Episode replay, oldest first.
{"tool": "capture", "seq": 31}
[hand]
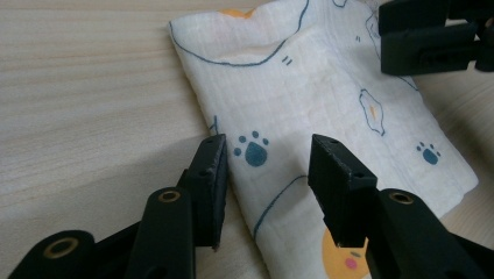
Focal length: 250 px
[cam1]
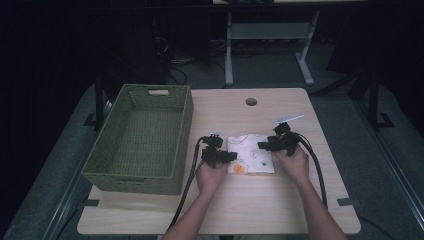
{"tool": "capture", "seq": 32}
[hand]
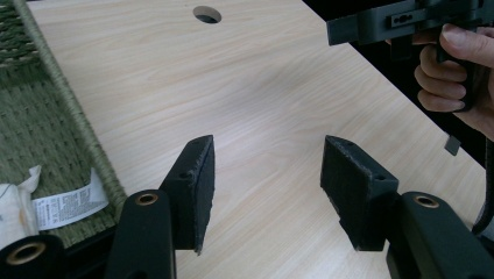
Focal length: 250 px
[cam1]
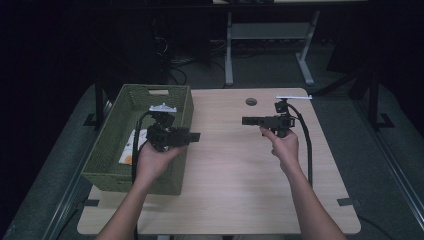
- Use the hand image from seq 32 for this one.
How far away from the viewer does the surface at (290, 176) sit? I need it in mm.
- Approx. 314 mm.
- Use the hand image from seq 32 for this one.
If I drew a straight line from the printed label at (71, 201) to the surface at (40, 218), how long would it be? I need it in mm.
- Approx. 24 mm.
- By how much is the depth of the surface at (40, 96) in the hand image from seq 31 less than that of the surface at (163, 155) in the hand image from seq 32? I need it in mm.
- 184 mm.
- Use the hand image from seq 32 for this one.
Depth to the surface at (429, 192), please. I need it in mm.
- Approx. 371 mm.
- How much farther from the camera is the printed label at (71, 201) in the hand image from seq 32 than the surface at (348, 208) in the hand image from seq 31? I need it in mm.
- 152 mm.
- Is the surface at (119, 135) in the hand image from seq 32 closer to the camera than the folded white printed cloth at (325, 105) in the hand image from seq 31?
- No.
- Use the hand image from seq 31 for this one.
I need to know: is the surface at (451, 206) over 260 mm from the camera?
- No.
